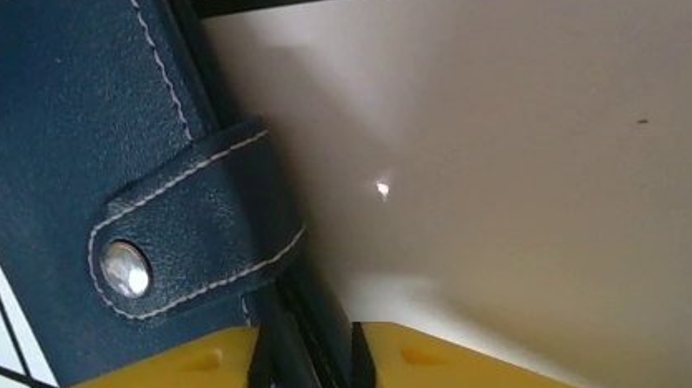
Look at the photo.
Operator: As pictured, are the gripper fingers to the left or the right of the round silver stud?
Robot: right
Operator: To line up with the gripper, should the navy-blue folding wallet travel right or left across the picture?
Robot: right
Operator: in the picture, is the round silver stud down or up relative to the navy-blue folding wallet?
Robot: down
